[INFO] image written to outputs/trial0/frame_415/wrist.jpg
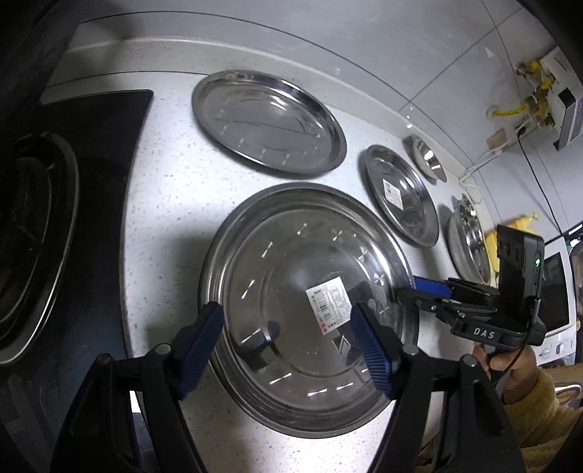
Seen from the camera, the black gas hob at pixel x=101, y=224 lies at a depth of 12.0 centimetres.
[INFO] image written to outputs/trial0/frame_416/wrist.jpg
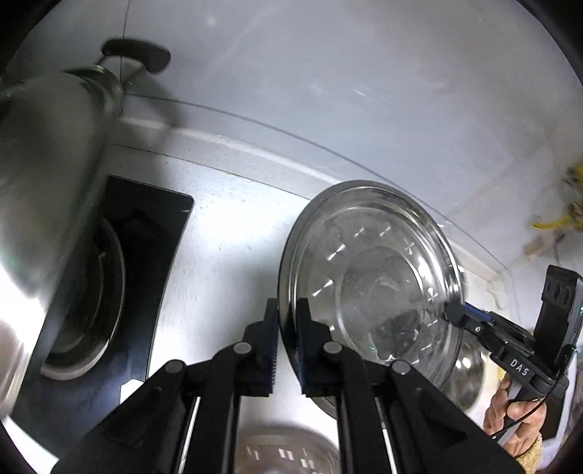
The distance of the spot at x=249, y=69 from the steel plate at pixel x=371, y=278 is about 25.4 centimetres.
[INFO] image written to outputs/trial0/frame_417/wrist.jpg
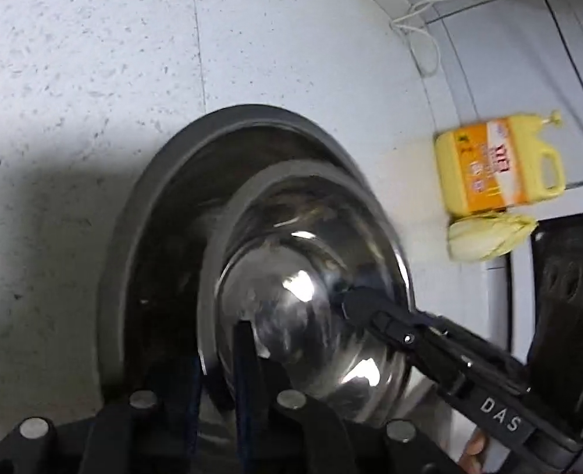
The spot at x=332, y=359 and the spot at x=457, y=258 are 44.8 centimetres apart.
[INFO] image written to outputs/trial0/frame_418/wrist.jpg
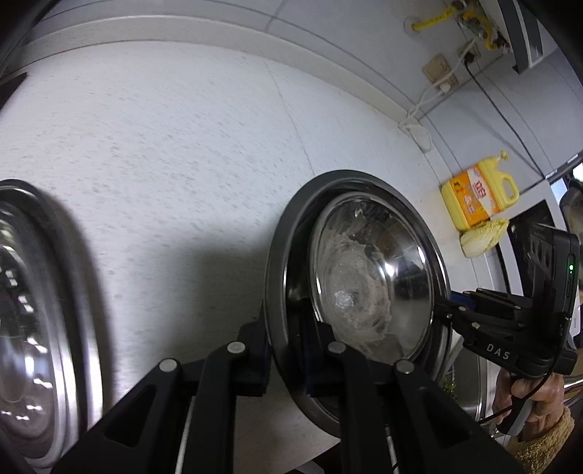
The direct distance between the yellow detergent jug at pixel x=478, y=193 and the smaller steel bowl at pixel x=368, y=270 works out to 51.8 centimetres.
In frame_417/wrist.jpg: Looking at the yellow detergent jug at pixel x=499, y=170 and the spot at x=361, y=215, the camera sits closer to the spot at x=361, y=215.
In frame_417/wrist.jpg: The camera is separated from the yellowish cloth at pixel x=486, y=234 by 50.6 centimetres.
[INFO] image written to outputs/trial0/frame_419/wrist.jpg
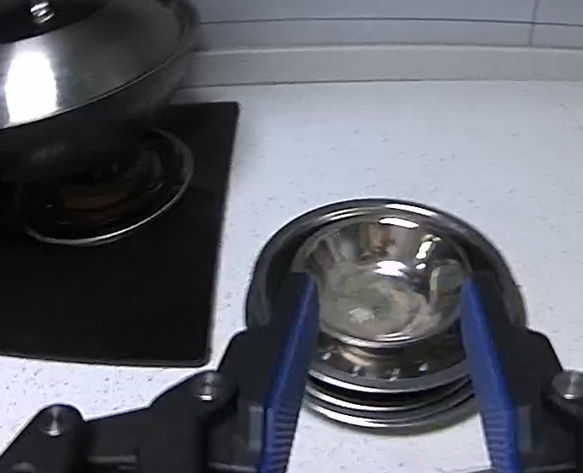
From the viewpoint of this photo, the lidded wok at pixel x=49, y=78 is 37.3 centimetres away.
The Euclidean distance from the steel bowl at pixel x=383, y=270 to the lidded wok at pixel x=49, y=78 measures 30.7 centimetres.
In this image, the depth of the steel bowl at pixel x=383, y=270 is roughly 42.2 centimetres.
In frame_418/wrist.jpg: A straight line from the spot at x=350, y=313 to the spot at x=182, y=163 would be 16.2 centimetres long.
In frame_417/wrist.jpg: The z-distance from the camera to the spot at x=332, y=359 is 18.5 centimetres.
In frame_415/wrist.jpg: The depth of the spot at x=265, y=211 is 16.7 centimetres.
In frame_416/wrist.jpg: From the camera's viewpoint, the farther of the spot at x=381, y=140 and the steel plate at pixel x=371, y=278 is the spot at x=381, y=140.
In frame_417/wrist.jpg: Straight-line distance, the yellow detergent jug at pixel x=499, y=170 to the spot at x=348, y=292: 45.3 centimetres.
